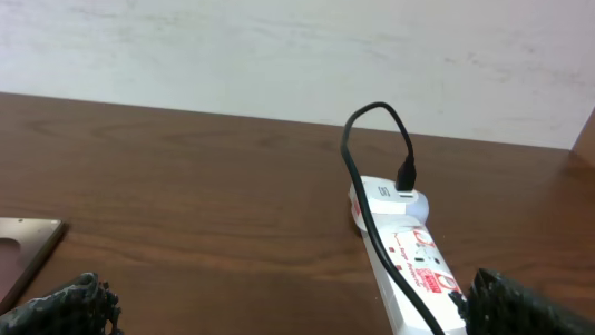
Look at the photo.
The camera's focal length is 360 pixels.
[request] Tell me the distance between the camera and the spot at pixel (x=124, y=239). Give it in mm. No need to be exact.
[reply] 321 millimetres
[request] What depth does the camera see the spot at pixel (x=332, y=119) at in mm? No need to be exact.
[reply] 617 millimetres
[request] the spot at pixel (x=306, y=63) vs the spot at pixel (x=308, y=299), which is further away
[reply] the spot at pixel (x=306, y=63)
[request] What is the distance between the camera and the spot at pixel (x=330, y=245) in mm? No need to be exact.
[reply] 348 millimetres
